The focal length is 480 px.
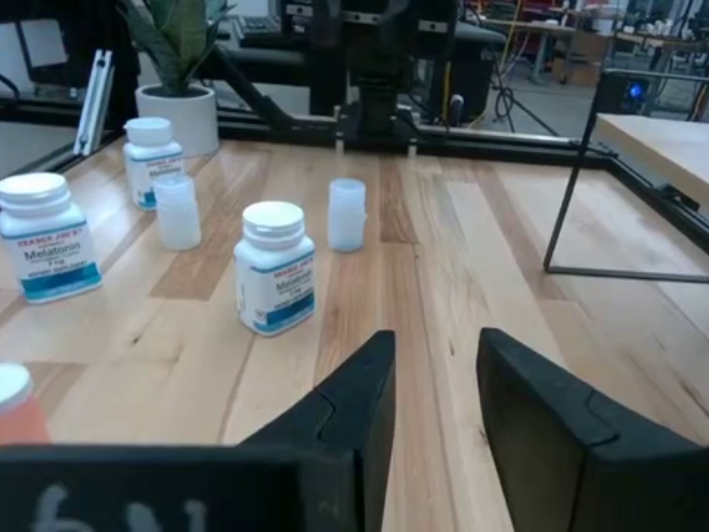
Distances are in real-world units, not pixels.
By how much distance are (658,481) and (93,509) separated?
48mm

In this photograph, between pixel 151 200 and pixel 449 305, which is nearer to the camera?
pixel 449 305

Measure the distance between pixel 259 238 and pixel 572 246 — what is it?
357 mm

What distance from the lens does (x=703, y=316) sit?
0.40m

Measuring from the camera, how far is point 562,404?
0.07m

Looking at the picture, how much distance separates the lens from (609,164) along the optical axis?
755 mm

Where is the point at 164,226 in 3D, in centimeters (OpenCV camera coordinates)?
(-17.1, -3.5, 44.6)

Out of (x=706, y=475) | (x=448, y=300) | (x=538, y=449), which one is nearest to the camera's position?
(x=706, y=475)

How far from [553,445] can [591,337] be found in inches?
13.52

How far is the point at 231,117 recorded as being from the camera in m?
0.79

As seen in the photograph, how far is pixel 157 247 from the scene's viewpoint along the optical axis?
18.04 inches

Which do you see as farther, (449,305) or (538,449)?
(449,305)

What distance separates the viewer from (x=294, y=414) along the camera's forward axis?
0.07 m

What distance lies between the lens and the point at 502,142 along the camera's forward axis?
2.564 ft

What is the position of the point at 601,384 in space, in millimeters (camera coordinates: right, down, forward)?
(172, 83, 317)

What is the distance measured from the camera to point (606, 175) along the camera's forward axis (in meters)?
0.74

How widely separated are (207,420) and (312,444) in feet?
0.80

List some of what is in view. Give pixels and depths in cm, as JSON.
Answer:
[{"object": "table", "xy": [439, 390], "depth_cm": 30.5}]
